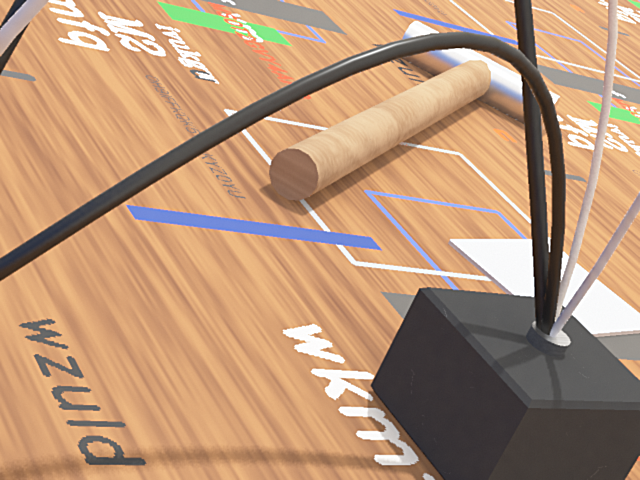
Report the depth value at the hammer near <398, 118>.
73.6 cm.
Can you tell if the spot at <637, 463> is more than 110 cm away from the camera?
Nope.
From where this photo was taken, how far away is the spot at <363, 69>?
35.2 cm.
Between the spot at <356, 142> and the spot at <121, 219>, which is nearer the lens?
The spot at <121, 219>.
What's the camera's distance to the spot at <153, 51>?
74.5 cm.
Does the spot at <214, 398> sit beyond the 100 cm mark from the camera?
Nope.
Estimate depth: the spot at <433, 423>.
48.3 cm.
